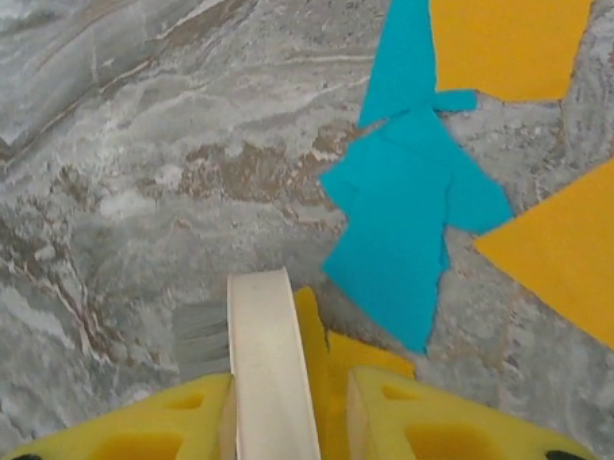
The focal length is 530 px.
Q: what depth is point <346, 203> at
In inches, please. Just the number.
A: 8.6
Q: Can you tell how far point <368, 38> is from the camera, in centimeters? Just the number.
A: 22.5
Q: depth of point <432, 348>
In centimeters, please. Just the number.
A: 19.6
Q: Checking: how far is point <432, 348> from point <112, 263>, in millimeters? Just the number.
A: 164
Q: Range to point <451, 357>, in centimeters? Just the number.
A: 19.3
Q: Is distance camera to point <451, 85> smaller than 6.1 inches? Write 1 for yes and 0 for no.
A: 0
